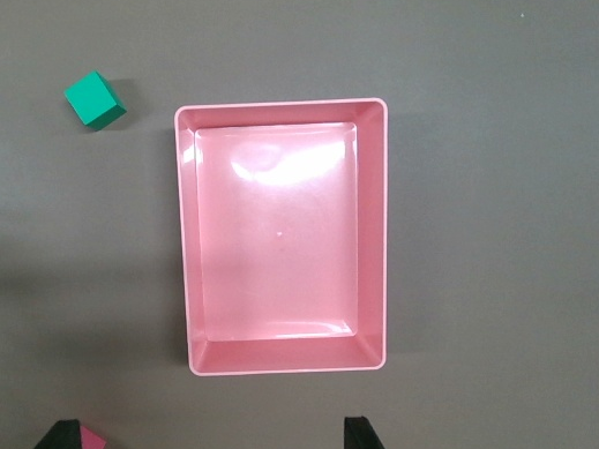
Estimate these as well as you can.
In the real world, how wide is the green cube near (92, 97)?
5.4 cm
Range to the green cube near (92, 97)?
55.4 cm
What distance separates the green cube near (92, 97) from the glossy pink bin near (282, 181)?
26.6 cm
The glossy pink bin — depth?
61.4 cm
